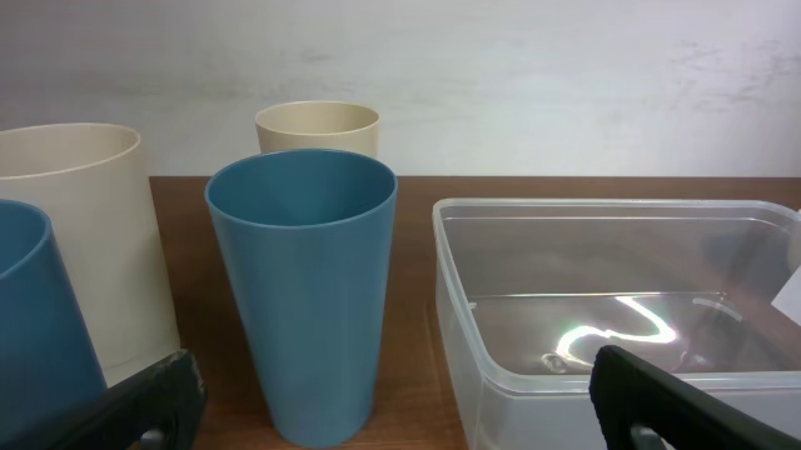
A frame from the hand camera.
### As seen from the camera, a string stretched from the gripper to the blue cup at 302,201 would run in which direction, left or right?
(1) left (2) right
1

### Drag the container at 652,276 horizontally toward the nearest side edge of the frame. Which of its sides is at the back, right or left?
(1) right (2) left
2

